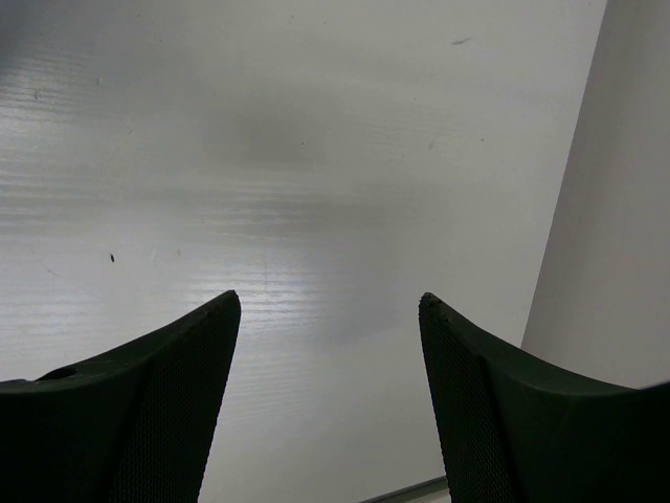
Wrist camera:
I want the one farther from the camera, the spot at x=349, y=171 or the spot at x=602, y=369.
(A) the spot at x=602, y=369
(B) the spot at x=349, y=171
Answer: (A)
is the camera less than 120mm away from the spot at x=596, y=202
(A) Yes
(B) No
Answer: (B)
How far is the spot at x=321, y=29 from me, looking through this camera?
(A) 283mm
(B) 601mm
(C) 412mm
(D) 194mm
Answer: (D)
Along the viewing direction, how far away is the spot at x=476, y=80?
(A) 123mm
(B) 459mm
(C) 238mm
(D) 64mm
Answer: (C)
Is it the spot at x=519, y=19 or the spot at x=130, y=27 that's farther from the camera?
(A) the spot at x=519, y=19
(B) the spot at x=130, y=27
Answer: (A)
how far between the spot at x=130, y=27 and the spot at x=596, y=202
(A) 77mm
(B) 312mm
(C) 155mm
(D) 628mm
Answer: (B)
